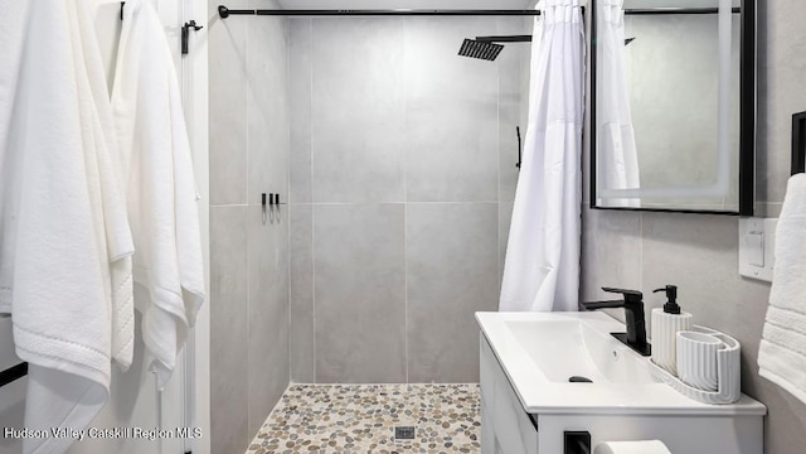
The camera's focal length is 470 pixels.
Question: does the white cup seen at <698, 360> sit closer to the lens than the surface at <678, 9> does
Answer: Yes

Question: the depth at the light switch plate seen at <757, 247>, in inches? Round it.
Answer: 35 in

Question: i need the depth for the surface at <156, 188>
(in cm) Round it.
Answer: 101 cm

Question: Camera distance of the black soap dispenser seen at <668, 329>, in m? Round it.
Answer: 1.00 m

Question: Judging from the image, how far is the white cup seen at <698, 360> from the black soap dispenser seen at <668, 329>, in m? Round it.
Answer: 0.10 m

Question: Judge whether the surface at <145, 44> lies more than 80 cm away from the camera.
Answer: Yes

